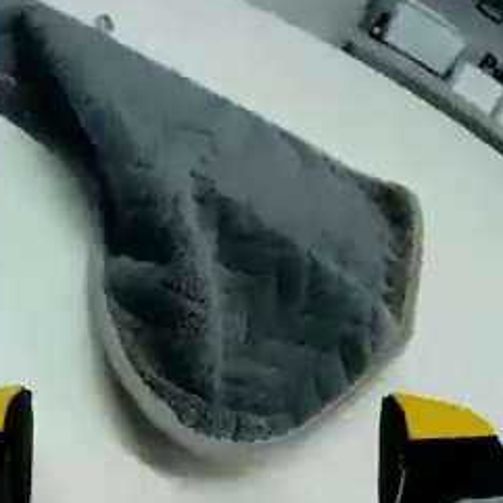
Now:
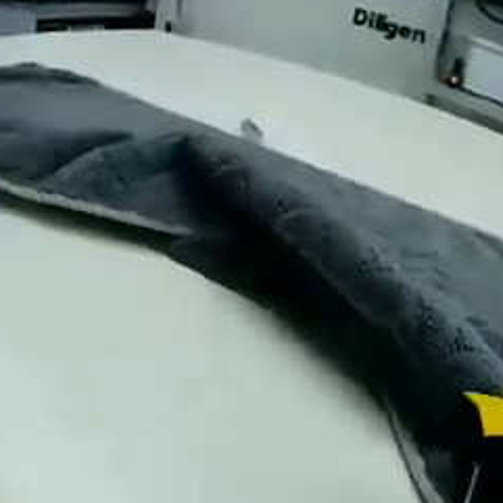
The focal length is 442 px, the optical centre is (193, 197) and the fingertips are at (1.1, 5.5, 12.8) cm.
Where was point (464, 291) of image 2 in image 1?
[230, 166]
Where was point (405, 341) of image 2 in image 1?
[114, 176]
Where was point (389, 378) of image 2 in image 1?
[108, 206]
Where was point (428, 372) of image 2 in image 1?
[125, 203]
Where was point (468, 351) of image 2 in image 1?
[166, 190]
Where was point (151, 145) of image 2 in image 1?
[0, 13]
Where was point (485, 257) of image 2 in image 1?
[278, 151]
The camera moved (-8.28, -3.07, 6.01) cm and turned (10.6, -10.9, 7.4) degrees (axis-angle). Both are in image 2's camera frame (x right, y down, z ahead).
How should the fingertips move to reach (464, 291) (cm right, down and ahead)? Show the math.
In image 1: (230, 166)
Lens distortion: too large to triangulate
Depth ≈ 22.3 cm
Right of the camera ≈ 16.1 cm
Down from the camera ≈ 5.5 cm
Offset = (right, down, depth) - fingertips = (16.1, 5.5, 22.3) - (1.1, 5.5, 12.8) = (15.0, 0.0, 9.5) cm
Between the fingers? no
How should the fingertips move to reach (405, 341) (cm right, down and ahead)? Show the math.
In image 1: (114, 176)
Lens distortion: too large to triangulate
Depth ≈ 15.2 cm
Right of the camera ≈ 8.3 cm
Down from the camera ≈ 5.6 cm
Offset = (right, down, depth) - fingertips = (8.3, 5.6, 15.2) - (1.1, 5.5, 12.8) = (7.2, 0.1, 2.4) cm
Between the fingers? no
